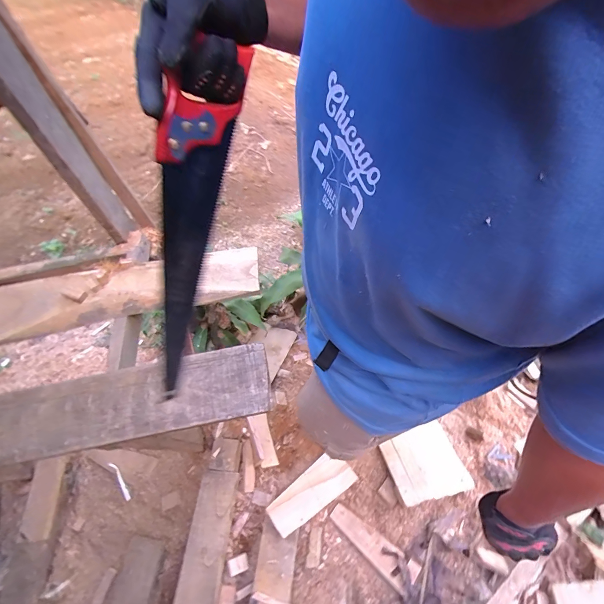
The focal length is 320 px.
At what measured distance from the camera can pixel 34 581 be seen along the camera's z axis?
1064mm

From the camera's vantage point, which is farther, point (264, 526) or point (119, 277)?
point (264, 526)

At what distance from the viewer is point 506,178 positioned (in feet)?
0.52

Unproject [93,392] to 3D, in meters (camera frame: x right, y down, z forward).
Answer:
(-0.464, 0.203, 0.713)

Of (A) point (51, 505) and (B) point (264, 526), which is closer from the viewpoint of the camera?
(B) point (264, 526)

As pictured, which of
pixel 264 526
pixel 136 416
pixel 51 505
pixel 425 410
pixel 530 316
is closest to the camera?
pixel 530 316

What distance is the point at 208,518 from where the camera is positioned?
40.34 inches

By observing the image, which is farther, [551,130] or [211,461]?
[211,461]

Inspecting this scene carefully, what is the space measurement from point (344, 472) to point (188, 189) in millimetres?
1111

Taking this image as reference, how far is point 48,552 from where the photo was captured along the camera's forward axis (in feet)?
3.61

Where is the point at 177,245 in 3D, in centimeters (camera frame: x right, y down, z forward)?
(-15.0, -6.8, 38.5)

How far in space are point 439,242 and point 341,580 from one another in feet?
4.06

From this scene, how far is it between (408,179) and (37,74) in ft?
2.45

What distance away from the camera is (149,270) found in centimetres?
88.6

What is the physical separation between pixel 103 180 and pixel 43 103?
0.23 meters

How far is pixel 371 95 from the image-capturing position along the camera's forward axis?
0.684ft

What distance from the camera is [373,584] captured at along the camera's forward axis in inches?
40.11

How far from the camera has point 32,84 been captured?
21.87 inches

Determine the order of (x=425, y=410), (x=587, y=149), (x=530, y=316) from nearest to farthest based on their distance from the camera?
(x=587, y=149), (x=530, y=316), (x=425, y=410)

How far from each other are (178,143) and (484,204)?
30.1cm

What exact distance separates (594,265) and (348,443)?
535mm

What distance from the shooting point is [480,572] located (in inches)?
41.06

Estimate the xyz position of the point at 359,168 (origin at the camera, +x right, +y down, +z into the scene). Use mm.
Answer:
(43, -99, 236)
